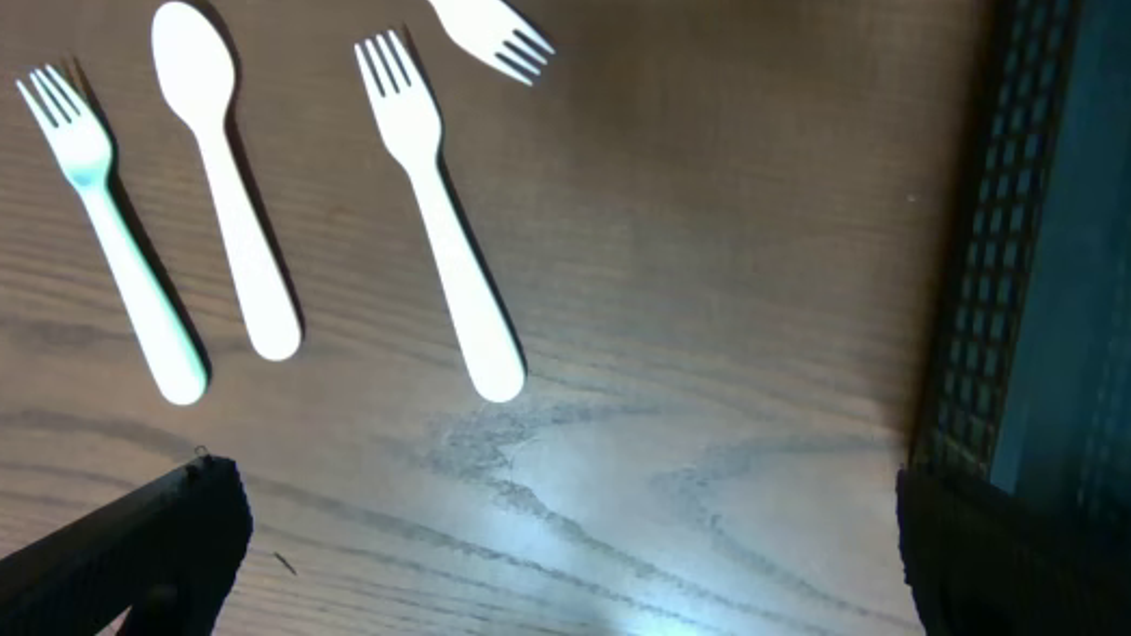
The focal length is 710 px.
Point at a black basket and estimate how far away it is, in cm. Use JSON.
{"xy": [1084, 399], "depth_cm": 27.6}
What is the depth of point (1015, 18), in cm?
26.7
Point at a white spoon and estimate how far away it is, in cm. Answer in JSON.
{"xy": [195, 65], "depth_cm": 30.9}
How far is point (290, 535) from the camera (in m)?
0.31
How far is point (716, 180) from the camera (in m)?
0.29
